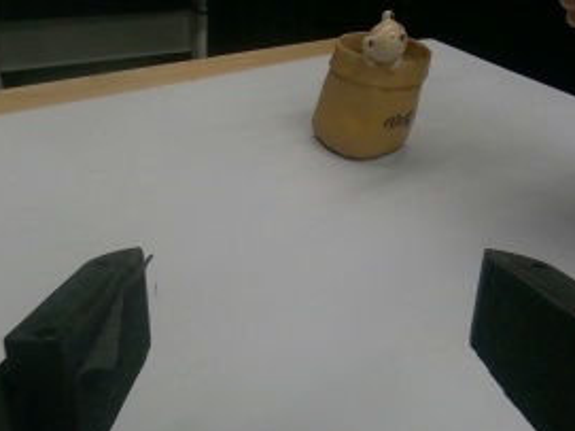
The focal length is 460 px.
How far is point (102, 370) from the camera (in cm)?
7.5
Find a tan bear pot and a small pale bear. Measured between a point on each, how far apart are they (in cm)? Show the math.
Tan bear pot: pixel (366, 111), depth ≈ 34.7 cm
Small pale bear: pixel (385, 43), depth ≈ 30.9 cm
Gap across the image ≈ 3.4 cm
Depth gap = 34.7 - 30.9 = 3.8 cm
Total distance = sqrt(gap across the image^2 + depth gap^2) = sqrt(3.4^2 + 3.8^2) = 5.1 cm
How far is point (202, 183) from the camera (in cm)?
32.8
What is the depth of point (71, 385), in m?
0.067
